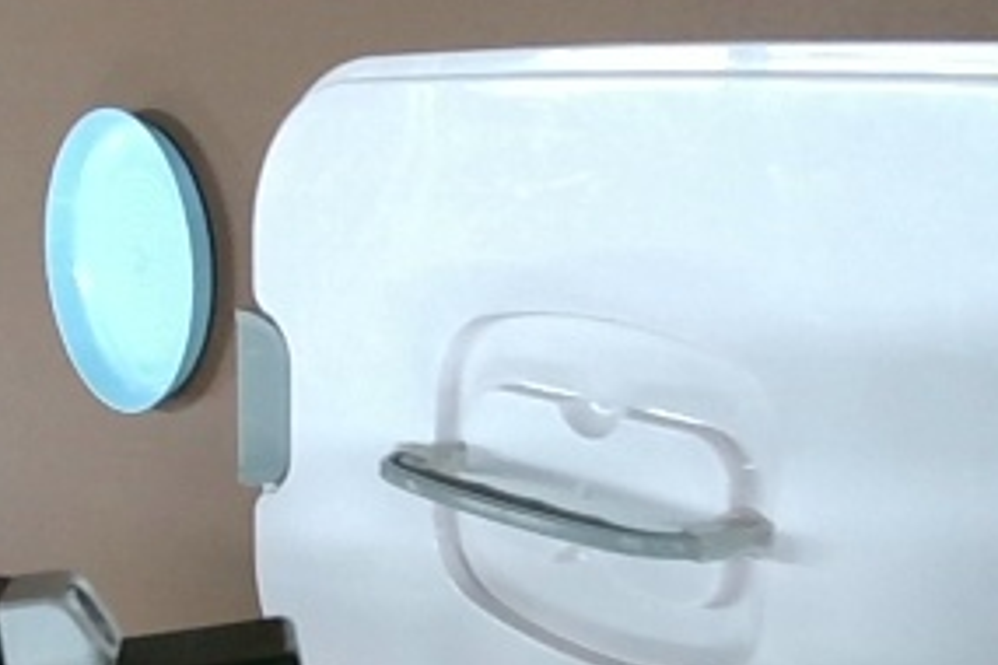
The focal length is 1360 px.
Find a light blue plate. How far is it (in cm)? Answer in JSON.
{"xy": [124, 225], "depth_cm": 84.7}
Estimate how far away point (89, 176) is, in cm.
87.1
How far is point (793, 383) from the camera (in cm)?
32.5
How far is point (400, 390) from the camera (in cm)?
43.6
